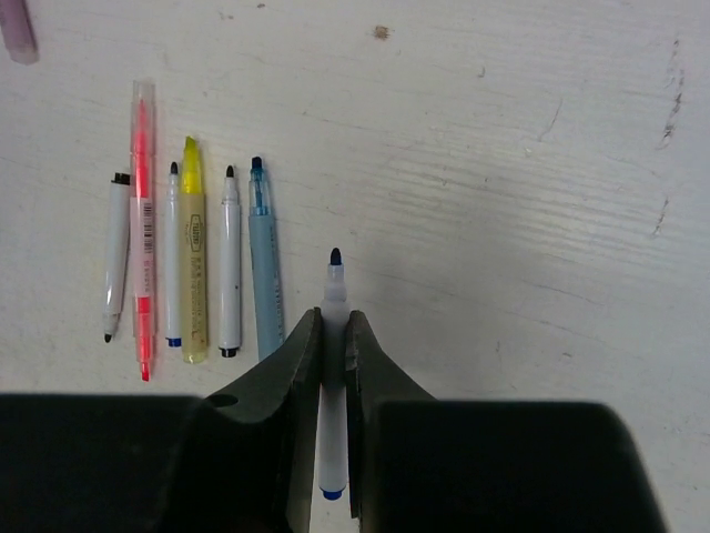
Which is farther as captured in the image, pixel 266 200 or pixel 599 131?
pixel 266 200

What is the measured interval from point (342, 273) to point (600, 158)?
0.105 m

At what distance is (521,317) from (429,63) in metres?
0.107

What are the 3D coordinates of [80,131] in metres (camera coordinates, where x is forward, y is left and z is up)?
(0.220, 0.141, 0.072)

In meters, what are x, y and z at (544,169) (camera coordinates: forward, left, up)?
(0.165, -0.072, 0.040)

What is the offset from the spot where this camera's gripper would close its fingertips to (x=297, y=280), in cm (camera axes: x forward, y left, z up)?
(4.8, 2.0, 1.3)

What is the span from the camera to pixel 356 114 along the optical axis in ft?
0.595

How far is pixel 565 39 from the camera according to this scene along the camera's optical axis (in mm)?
157

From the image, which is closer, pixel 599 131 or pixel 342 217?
pixel 599 131

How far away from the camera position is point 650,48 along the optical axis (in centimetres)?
15.1

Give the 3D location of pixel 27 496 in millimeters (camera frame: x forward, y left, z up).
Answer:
(30, 23, -16)

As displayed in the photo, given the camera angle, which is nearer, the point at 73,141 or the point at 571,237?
the point at 571,237

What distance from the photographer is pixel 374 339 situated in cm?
11.5

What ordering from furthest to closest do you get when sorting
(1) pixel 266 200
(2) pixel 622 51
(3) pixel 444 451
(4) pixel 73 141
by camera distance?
(4) pixel 73 141, (1) pixel 266 200, (2) pixel 622 51, (3) pixel 444 451

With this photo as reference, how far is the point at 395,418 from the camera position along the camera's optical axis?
0.130ft

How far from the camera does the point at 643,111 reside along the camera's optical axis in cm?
15.4

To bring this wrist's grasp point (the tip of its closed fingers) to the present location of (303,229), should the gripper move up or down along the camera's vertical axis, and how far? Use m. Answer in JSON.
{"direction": "up", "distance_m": 0.036}

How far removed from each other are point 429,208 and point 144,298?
0.471 ft

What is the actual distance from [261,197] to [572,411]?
0.172 meters

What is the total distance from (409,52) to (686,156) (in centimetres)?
10.8

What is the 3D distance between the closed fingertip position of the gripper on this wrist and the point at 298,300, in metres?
0.053

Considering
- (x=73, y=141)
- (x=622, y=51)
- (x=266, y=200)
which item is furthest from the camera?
(x=73, y=141)

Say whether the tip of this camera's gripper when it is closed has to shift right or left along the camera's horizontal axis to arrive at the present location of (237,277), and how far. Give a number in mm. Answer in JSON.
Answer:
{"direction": "left", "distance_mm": 48}

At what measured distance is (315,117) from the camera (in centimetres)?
18.6

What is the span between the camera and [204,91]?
19.9 centimetres

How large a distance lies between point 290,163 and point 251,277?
0.181 feet

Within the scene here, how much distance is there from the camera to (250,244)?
19.2cm
